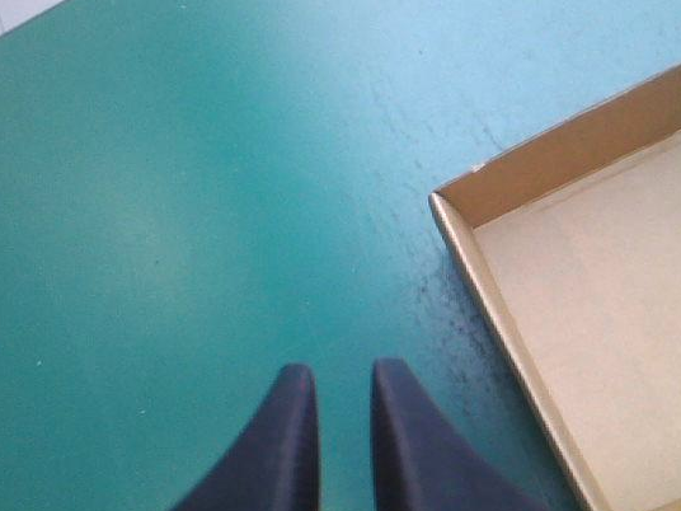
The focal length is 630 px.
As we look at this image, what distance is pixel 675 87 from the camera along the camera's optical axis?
32.8 centimetres

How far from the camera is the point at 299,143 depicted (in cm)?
43.3

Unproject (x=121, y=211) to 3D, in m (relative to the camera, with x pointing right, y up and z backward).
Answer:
(-0.158, 0.032, -0.452)

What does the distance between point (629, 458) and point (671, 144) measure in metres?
0.181

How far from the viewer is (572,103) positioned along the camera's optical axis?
1.295ft

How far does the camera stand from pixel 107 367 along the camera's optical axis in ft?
1.404

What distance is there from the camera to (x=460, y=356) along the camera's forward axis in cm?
37.7

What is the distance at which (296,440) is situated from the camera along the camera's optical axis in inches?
3.47

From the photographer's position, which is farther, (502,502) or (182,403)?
(182,403)

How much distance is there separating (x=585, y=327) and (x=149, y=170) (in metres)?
0.310

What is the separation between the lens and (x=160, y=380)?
417mm

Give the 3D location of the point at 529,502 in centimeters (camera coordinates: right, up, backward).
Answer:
(2.1, -2.8, -7.3)

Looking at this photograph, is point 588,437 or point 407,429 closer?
point 407,429

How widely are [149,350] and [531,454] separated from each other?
249 mm

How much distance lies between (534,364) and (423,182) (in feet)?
0.429

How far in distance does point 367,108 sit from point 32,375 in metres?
0.296

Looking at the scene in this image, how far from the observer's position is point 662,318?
1.168 ft

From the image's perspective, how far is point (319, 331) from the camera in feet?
1.312

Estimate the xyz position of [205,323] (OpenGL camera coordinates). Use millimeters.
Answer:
(-90, -45, -418)

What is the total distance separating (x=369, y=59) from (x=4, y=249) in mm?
301

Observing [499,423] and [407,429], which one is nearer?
[407,429]
